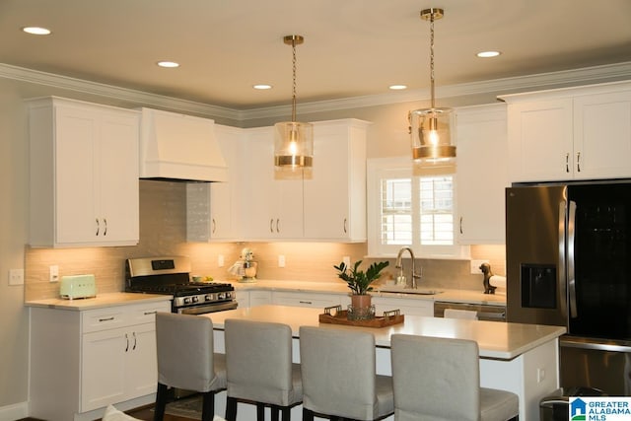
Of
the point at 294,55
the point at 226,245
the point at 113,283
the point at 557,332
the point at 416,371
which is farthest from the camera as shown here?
the point at 226,245

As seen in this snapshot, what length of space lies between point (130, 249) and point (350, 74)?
8.25ft

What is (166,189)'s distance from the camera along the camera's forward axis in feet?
21.6

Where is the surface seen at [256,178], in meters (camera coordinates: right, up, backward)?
(-0.59, 0.32, -6.96)

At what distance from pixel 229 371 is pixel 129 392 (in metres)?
2.12

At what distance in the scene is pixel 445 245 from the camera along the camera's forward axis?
605 centimetres

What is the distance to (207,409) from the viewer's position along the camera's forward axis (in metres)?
3.78

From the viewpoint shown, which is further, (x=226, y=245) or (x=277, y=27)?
(x=226, y=245)

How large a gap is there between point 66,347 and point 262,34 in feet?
9.00

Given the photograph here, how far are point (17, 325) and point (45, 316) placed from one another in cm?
24

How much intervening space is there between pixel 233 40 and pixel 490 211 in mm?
2508

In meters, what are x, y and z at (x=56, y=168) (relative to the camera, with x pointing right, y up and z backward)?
(-1.97, 0.32, -5.27)

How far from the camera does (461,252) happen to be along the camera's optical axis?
595 centimetres

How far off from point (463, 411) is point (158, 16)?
2.75 meters

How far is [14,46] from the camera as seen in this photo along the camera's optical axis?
4.71 meters

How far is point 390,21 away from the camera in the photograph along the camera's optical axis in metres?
4.18

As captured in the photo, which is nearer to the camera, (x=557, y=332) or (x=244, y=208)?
(x=557, y=332)

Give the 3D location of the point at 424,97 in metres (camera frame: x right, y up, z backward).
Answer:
(0.99, 1.03, -6.30)

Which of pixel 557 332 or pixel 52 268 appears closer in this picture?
pixel 557 332

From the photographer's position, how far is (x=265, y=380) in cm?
357

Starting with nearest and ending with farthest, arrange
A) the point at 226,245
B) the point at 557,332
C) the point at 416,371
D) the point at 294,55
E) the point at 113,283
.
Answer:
the point at 416,371
the point at 557,332
the point at 294,55
the point at 113,283
the point at 226,245

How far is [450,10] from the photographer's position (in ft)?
13.0

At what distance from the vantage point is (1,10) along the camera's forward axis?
12.9ft
